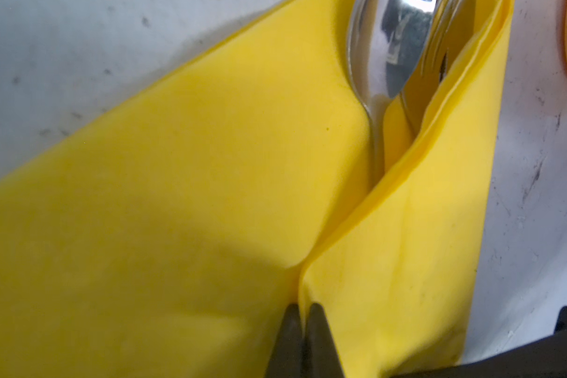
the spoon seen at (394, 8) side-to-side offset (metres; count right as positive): +0.026
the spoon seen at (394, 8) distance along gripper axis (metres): 0.033
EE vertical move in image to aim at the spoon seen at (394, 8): up
